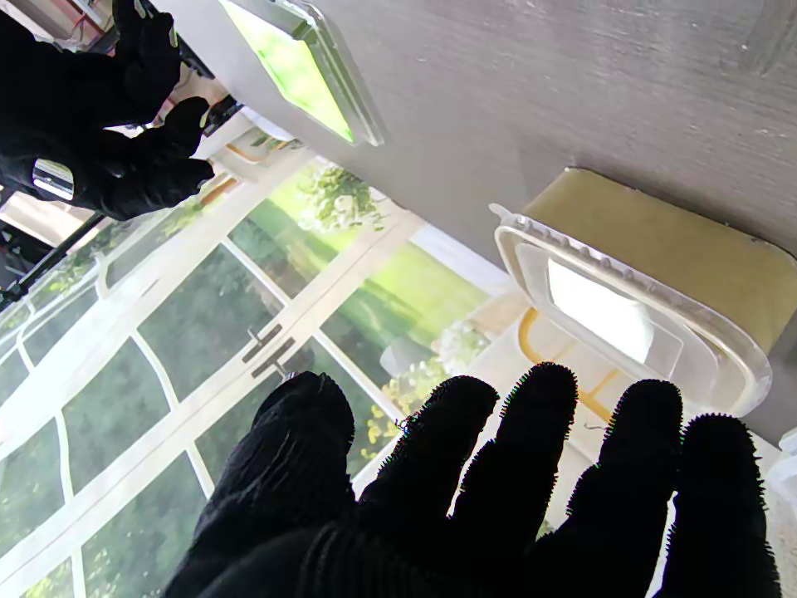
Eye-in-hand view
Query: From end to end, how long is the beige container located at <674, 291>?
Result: 6 inches
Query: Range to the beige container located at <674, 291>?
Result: 8 inches
